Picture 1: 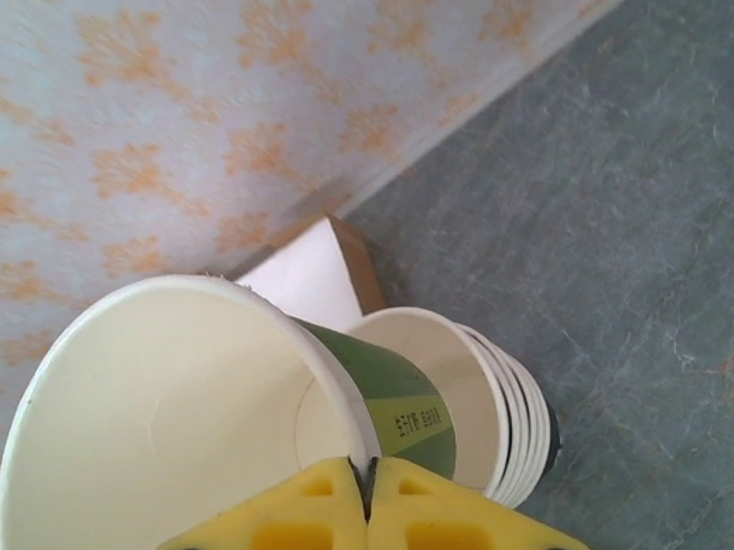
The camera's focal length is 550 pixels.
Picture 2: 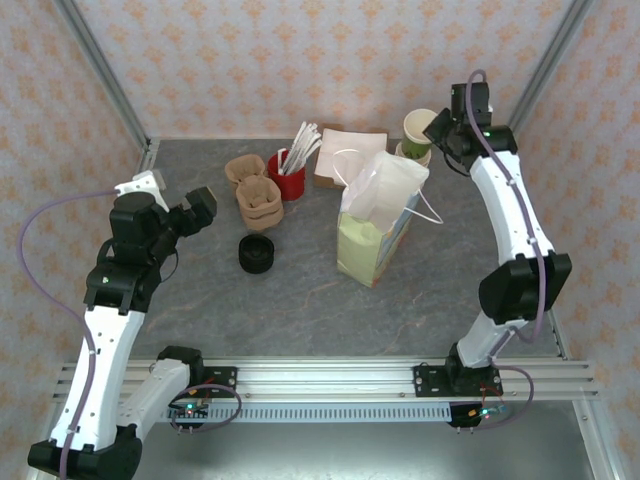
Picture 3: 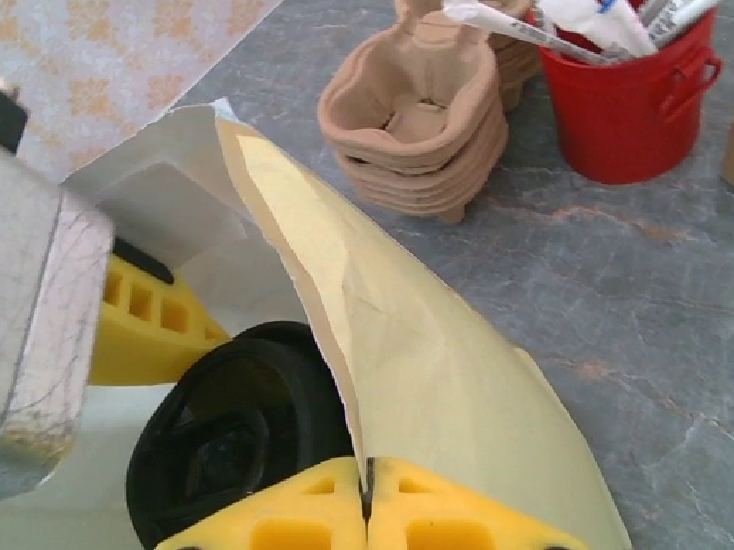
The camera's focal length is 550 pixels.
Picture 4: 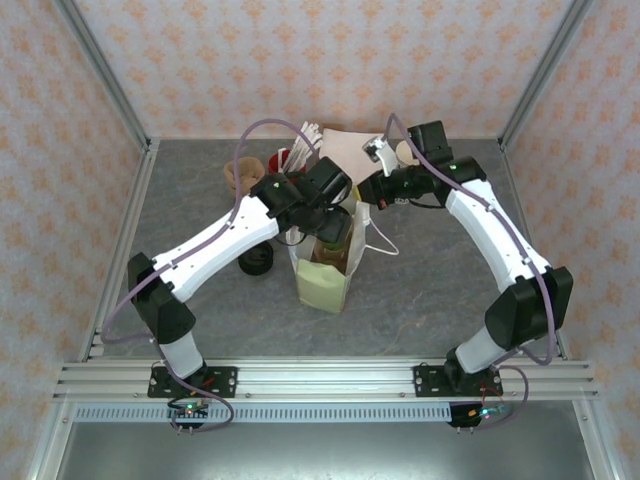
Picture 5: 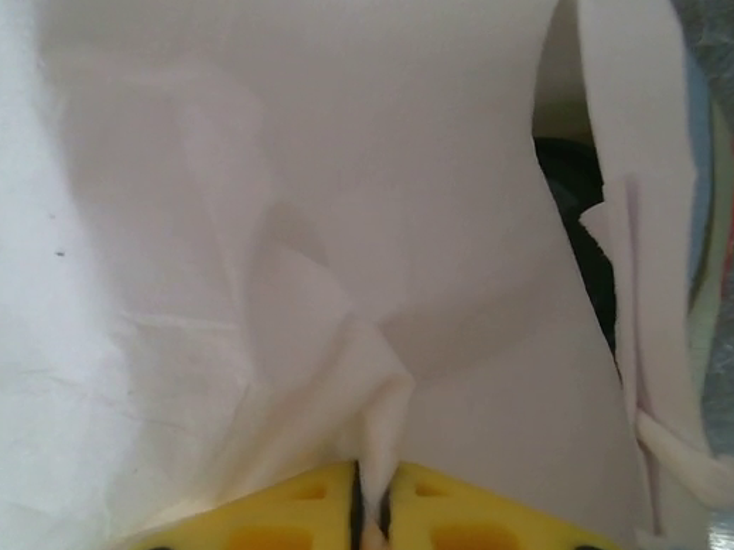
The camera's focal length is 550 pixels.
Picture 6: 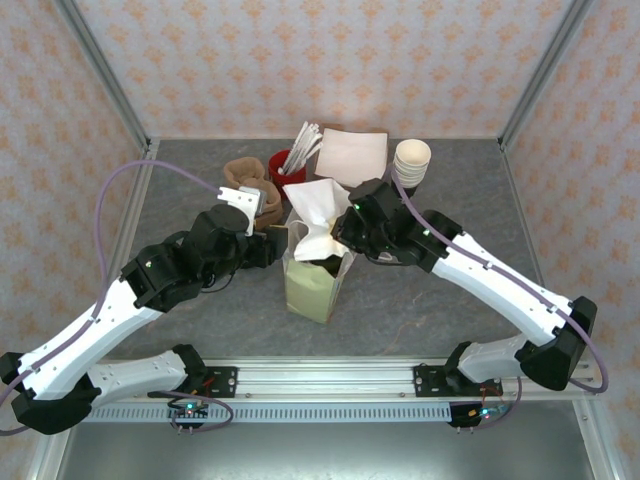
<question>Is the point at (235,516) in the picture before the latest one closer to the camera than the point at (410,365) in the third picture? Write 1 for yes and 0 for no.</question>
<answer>1</answer>
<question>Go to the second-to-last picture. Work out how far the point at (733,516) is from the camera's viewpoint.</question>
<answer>10.6 inches</answer>
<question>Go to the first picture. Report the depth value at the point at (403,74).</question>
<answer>17.0 inches</answer>
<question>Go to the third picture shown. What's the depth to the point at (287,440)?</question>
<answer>5.9 inches</answer>
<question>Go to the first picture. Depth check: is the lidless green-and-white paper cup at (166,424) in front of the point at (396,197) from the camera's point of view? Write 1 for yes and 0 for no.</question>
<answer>1</answer>
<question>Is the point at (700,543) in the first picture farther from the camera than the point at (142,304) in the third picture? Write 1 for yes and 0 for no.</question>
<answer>1</answer>
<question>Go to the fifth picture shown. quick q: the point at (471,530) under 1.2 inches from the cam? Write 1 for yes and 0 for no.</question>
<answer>0</answer>
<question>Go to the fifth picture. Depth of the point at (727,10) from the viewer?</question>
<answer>10.5 inches</answer>
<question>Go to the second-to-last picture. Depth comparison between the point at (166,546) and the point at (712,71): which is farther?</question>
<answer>The point at (712,71)</answer>
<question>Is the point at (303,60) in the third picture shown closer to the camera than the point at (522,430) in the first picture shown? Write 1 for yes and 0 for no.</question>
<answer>0</answer>
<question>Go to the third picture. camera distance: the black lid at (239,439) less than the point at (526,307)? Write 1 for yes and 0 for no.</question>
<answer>1</answer>
